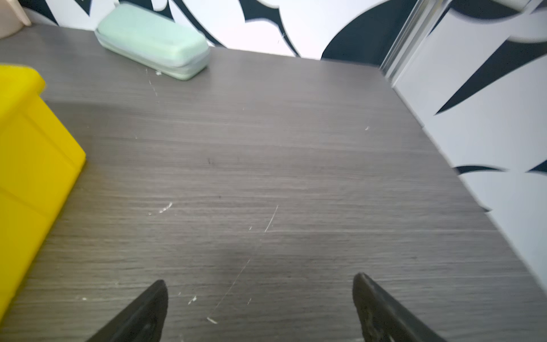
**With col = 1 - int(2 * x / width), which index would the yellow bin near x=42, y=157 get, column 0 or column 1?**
Column 1

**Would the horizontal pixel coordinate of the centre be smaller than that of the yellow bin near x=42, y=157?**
No

